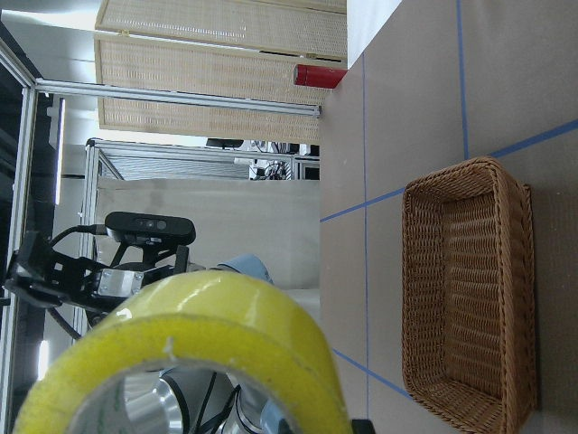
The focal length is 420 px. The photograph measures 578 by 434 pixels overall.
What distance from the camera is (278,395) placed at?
10.1cm

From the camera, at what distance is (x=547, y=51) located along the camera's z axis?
509mm

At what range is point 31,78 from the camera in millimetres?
1225

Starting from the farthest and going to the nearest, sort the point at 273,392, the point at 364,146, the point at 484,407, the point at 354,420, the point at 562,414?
the point at 364,146 → the point at 484,407 → the point at 562,414 → the point at 354,420 → the point at 273,392

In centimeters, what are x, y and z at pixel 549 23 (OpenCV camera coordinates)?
(31.8, -23.4, 50.6)

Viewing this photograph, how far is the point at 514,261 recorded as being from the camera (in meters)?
0.499

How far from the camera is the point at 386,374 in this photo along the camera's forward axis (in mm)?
874

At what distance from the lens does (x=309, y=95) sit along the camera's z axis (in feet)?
5.978

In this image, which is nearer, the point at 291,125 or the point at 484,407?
the point at 484,407

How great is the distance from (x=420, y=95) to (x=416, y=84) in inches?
1.15

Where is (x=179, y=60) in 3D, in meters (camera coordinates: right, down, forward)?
(-0.446, -0.643, 1.720)

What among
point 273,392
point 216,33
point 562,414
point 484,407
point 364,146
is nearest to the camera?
point 273,392

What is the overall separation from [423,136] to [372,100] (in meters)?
0.284

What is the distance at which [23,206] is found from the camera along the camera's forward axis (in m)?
1.214

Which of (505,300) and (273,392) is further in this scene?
(505,300)

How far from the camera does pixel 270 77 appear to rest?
1.809 m

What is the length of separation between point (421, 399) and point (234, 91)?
4.937ft

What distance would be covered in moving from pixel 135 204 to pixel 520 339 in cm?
158.9

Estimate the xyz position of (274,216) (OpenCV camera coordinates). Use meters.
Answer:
(-0.060, 0.000, 1.837)

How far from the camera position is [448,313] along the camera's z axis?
2.192 ft

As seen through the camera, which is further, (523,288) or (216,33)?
(216,33)

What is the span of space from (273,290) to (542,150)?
1.649 ft

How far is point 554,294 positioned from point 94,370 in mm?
519
